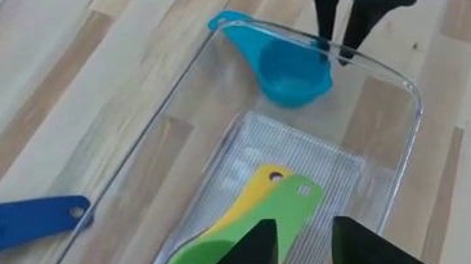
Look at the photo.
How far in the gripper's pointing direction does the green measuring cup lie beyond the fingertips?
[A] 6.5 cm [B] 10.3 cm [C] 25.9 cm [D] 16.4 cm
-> [D]
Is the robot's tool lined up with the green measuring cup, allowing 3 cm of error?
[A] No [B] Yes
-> [A]
